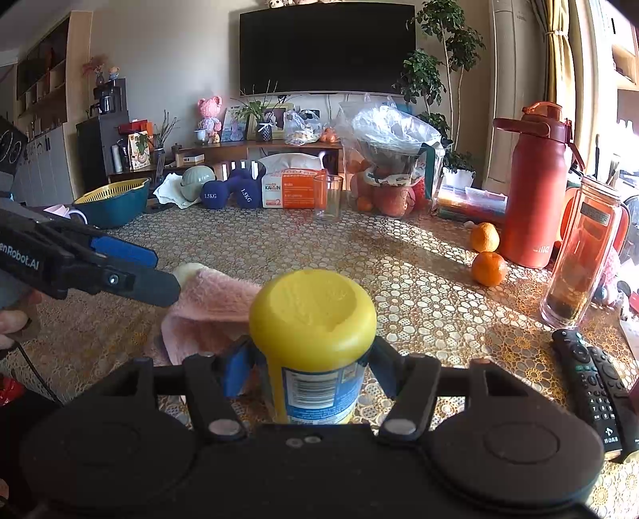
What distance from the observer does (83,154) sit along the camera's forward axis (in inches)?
80.01

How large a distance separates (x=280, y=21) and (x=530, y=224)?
6.707 ft

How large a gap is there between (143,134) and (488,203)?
2.595 meters

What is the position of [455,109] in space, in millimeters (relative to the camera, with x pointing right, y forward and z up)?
(864, 1481, 997)

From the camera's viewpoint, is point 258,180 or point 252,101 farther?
point 252,101

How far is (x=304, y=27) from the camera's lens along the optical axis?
1.464m

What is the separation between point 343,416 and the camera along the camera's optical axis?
0.443 feet

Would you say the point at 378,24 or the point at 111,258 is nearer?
the point at 111,258

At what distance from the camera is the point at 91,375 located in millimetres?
215

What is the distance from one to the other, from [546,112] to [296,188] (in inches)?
19.14

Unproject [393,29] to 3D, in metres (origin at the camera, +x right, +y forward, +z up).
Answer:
(0.489, 1.337, 1.504)

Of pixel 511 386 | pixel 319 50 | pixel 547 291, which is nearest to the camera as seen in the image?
pixel 511 386

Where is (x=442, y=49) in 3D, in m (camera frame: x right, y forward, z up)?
(0.776, 1.295, 1.348)

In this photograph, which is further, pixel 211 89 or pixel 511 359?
pixel 211 89

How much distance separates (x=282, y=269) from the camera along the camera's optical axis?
0.390 m

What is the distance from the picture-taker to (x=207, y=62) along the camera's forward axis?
1.783m

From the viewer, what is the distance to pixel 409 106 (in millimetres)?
1623

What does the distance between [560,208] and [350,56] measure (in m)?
1.724

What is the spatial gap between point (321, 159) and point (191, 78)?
1.355 m

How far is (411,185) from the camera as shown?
0.535 metres

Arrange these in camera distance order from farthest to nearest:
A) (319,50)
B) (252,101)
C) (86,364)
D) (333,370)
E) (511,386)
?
1. (252,101)
2. (319,50)
3. (86,364)
4. (333,370)
5. (511,386)

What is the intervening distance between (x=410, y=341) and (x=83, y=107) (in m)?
3.511

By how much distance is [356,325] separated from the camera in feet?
0.383
